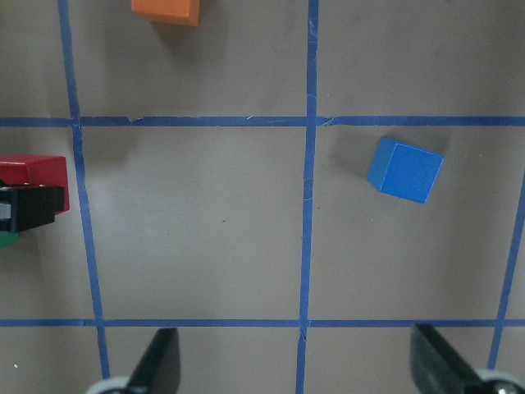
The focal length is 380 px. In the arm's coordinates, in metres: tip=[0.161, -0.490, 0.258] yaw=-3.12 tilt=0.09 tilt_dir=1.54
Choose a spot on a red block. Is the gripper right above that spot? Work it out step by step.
Red block: at (19, 168)
Spot straight below the gripper: (276, 202)
Gap right in the image: about -0.204 m
Gap up in the image: about 0.055 m
Image right, in the arm's axes = (cos(yaw), sin(yaw)) = (cos(-3.12), sin(-3.12)) = (-1.000, -0.022)
Image up, in the arm's axes = (-sin(yaw), cos(yaw)) = (0.022, -1.000)
Move = gap right * image right + gap up * image up = -0.204 * (-1.000, -0.022) + 0.055 * (0.022, -1.000) = (0.205, -0.051) m
Goal = tip + move = (0.161, -0.490) + (0.205, -0.051) = (0.366, -0.541) m
Distance to move = sqrt(0.205^2 + (-0.051)^2) = 0.211 m
Lined up (within 0.02 m)? 0.211 >= 0.02, so no
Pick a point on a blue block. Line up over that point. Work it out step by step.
Blue block: at (404, 171)
Spot straight below the gripper: (276, 202)
Gap right in the image: about 0.119 m
Gap up in the image: about 0.037 m
Image right, in the arm's axes = (cos(yaw), sin(yaw)) = (cos(-3.12), sin(-3.12)) = (-1.000, -0.022)
Image up, in the arm's axes = (-sin(yaw), cos(yaw)) = (0.022, -1.000)
Move = gap right * image right + gap up * image up = 0.119 * (-1.000, -0.022) + 0.037 * (0.022, -1.000) = (-0.118, -0.040) m
Goal = tip + move = (0.161, -0.490) + (-0.118, -0.040) = (0.043, -0.530) m
Distance to move = sqrt((-0.118)^2 + (-0.040)^2) = 0.125 m
Lined up before moving (within 0.02 m)? 0.125 >= 0.02, so no
